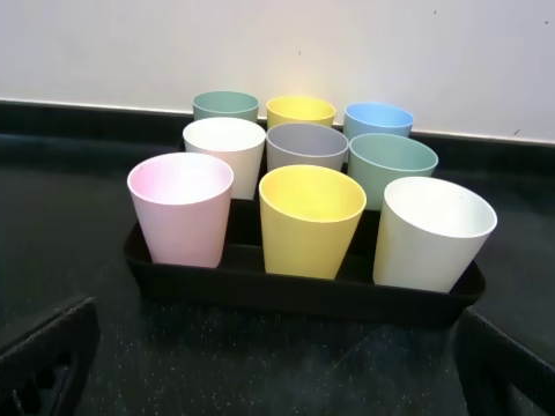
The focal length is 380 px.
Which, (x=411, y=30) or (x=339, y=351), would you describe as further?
(x=411, y=30)

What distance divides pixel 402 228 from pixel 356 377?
10.2 centimetres

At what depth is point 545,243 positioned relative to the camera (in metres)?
0.387

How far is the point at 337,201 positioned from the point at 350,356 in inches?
4.34

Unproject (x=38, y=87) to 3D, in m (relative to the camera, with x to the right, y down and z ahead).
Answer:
(-0.305, -0.154, 0.459)

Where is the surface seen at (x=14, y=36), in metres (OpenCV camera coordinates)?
(-0.314, -0.205, 0.427)

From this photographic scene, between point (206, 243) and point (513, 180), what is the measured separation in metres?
0.419

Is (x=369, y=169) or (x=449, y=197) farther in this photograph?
(x=369, y=169)

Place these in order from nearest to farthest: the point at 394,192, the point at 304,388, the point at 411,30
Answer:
the point at 304,388, the point at 394,192, the point at 411,30

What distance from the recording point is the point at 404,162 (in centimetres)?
35.8

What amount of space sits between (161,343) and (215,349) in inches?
1.48

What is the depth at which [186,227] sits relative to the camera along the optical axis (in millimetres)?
254

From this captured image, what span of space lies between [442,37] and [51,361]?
470 millimetres

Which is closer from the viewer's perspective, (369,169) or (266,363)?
(266,363)

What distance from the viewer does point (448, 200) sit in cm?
27.8

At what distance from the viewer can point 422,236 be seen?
9.43 inches

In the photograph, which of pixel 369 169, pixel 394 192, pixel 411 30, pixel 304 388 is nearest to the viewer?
pixel 304 388

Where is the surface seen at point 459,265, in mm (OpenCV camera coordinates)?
(118, 37, 250)

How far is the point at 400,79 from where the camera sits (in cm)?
44.5

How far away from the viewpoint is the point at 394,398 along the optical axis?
0.775ft

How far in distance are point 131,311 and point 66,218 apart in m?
0.146

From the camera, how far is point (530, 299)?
316 mm

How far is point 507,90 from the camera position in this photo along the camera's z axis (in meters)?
0.453
